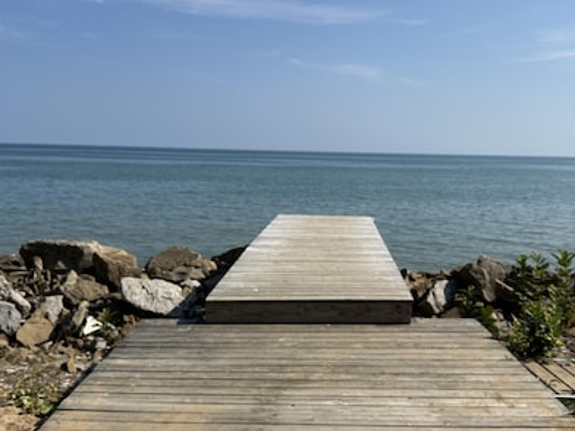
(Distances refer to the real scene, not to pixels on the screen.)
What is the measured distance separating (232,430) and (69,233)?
1906 cm

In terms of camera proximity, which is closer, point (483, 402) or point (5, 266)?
point (483, 402)

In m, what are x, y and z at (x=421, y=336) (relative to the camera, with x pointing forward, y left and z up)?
(5.52, -1.19, -1.07)

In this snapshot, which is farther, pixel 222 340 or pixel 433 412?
pixel 222 340

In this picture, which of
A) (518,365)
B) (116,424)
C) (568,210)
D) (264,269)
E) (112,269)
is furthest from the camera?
(568,210)

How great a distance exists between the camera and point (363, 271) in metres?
7.40

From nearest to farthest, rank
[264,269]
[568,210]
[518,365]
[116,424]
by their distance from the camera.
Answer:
[116,424]
[518,365]
[264,269]
[568,210]

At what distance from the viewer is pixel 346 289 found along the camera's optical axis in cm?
646

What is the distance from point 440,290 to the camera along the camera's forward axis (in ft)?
29.7

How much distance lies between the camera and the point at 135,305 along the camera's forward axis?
8070mm

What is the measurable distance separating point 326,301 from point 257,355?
3.92 ft

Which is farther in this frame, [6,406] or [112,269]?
[112,269]

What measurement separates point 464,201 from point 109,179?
1211 inches

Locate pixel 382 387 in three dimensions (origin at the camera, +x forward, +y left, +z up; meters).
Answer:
(4.31, -0.65, -1.19)

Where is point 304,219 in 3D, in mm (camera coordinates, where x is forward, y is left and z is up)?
(12967, -356, -82)

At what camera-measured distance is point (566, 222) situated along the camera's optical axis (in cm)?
2546

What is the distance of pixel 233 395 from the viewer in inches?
166

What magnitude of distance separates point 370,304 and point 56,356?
3.62 metres

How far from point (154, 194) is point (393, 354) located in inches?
1333

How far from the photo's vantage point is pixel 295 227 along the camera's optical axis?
1155cm

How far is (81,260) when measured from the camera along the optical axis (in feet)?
35.9

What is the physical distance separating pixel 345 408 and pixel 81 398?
1.72 metres

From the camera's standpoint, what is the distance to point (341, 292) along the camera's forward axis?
6.33 m
